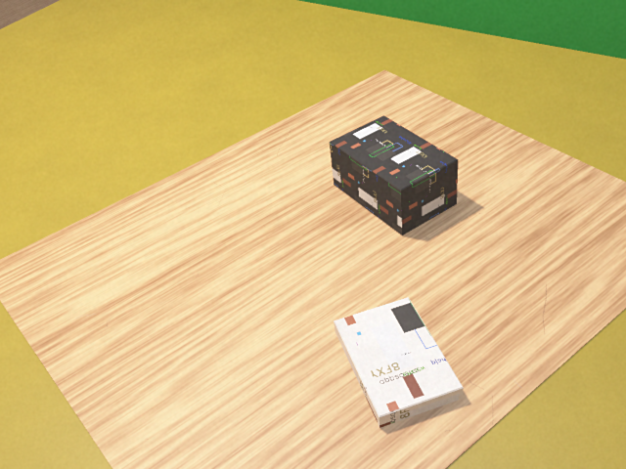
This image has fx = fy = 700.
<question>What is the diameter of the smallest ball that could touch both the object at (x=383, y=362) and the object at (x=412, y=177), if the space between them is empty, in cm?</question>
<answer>Approximately 8.6 cm.</answer>
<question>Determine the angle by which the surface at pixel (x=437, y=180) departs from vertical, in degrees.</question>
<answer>Approximately 0 degrees.</answer>
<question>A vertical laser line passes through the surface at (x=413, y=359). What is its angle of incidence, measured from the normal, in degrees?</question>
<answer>Approximately 0 degrees.</answer>
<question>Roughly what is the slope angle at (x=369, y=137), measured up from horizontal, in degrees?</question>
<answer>Approximately 0 degrees.</answer>
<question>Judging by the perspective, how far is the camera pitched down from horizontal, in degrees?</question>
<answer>Approximately 40 degrees.</answer>
